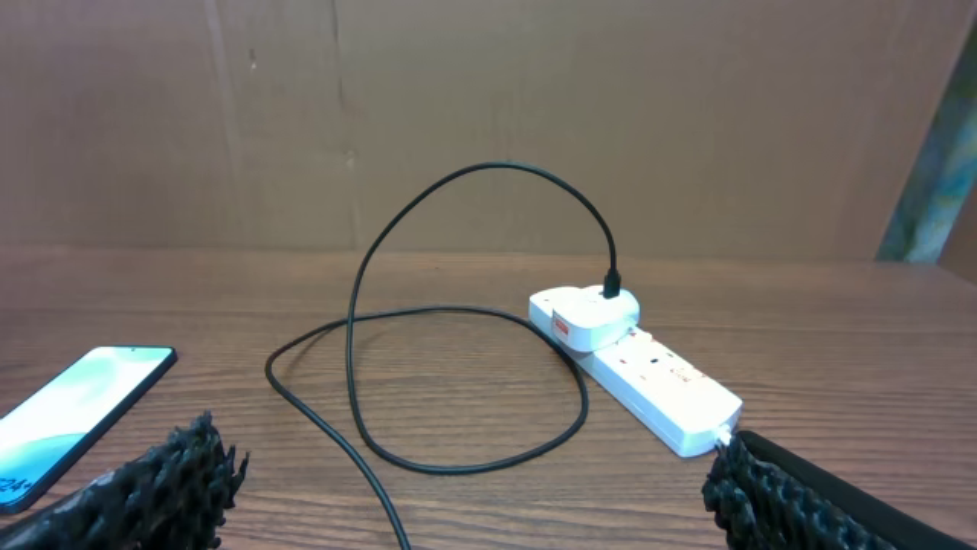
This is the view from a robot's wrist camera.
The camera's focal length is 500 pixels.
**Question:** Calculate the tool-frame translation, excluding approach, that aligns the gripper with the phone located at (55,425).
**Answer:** left: 0.300 metres / down: 0.168 metres

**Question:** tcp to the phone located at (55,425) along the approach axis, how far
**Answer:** 0.193 metres

